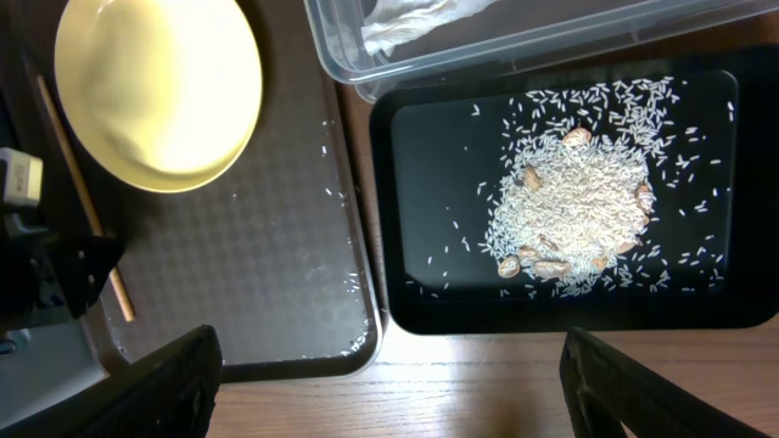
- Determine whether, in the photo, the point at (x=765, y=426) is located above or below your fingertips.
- In the photo, the point at (x=765, y=426) is below the fingertips.
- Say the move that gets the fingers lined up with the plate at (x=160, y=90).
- The horizontal and vertical correction to target the plate at (x=160, y=90) is 0.197 m to the left and 0.030 m up.
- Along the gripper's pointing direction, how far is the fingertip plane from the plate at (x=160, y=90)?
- The fingertips would draw even with the plate at (x=160, y=90) after a forward move of 0.279 m.
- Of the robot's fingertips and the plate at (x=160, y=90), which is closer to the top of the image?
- The plate at (x=160, y=90) is nearer the top of the image than the robot's fingertips.
